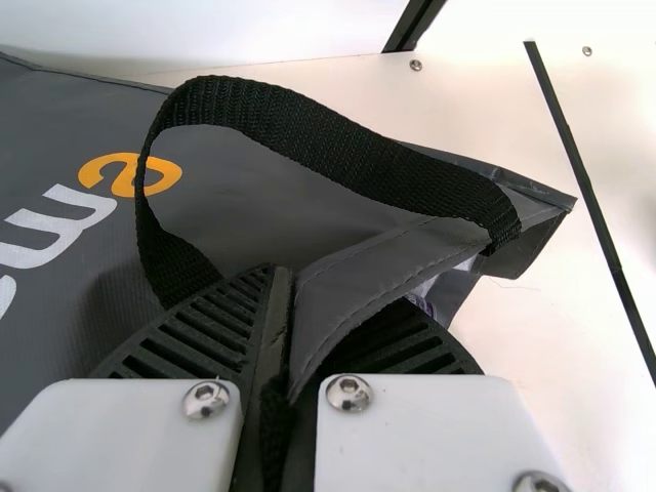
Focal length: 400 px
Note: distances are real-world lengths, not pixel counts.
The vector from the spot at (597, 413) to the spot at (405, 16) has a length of 438mm.
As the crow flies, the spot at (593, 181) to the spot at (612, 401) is 242mm.
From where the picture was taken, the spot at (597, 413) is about 400mm away.
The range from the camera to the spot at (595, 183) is 465mm.
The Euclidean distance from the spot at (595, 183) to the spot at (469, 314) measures 235mm.
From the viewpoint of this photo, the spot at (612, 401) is 407mm away.
